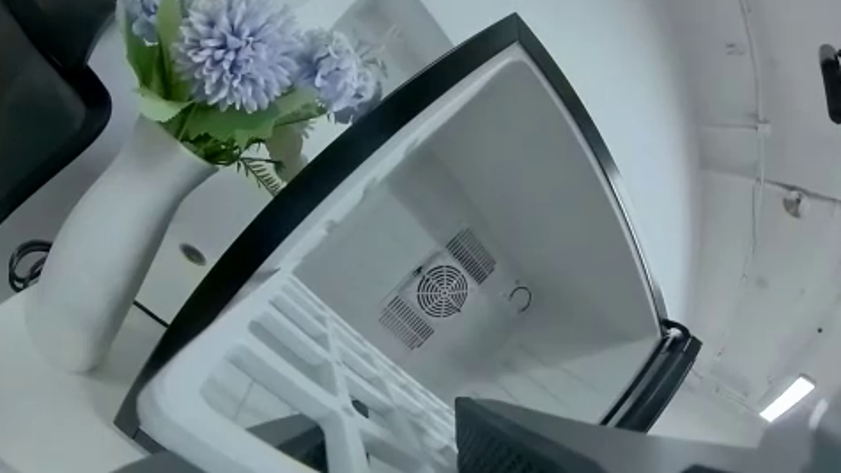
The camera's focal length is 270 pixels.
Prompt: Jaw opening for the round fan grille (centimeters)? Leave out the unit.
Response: 7.9

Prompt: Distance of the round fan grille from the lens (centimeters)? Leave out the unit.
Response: 38.7

